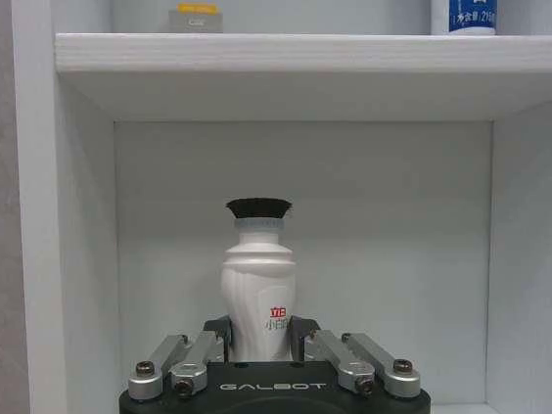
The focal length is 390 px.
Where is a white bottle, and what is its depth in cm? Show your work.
Location: (258, 290)
Opposite edges: (221, 279), (295, 279)
Span in the image = 295 - 221 = 74 px
Actual span ≈ 3.8 cm
Distance from the camera = focal length × actual span / span in the image = 390 × 3.8 / 74 = 20.0 cm
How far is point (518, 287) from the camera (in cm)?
24.8
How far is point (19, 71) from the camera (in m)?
0.164
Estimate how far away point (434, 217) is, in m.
0.275
